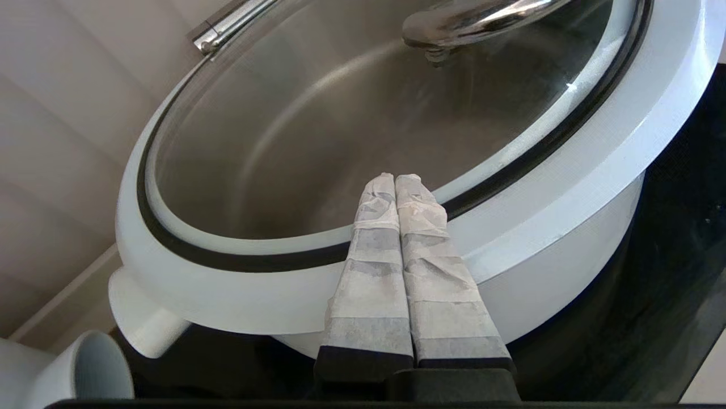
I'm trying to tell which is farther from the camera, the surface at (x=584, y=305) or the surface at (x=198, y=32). surface at (x=198, y=32)
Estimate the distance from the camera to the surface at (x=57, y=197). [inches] 14.2
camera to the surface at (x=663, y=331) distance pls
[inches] 6.9
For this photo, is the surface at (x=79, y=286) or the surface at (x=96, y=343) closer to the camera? surface at (x=96, y=343)
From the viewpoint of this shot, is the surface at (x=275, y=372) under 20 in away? Yes.
